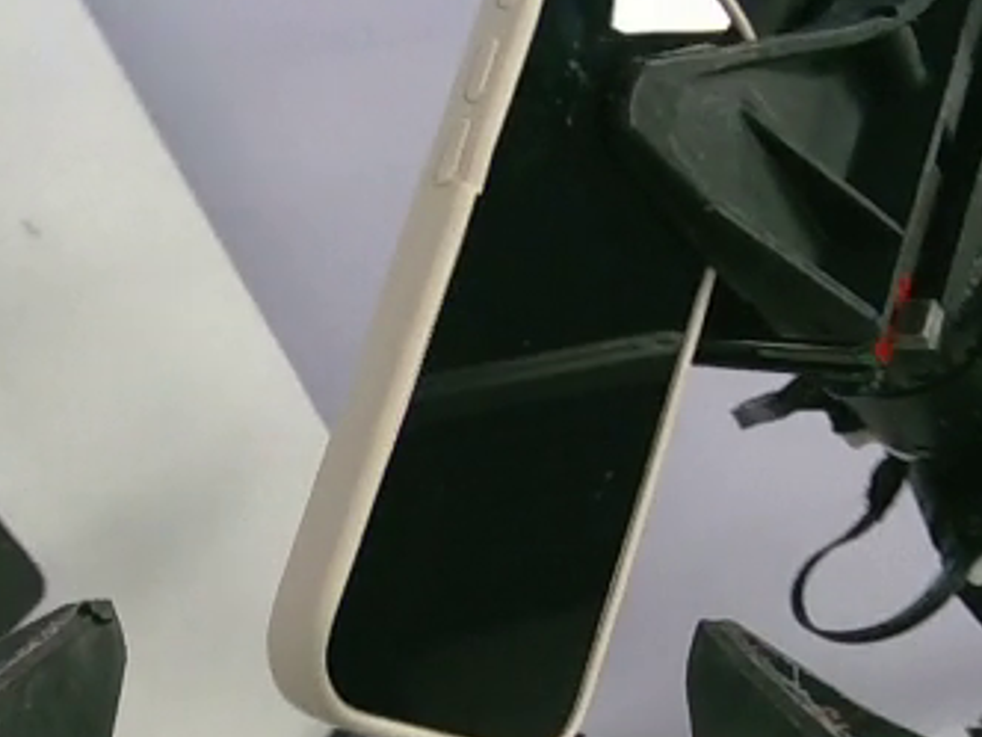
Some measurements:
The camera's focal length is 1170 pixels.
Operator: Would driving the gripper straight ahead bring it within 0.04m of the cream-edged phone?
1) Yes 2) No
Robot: 1)
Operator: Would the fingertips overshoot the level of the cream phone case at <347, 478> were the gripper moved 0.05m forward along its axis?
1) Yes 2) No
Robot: 1)
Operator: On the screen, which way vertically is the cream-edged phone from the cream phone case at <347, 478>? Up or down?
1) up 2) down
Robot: 2)
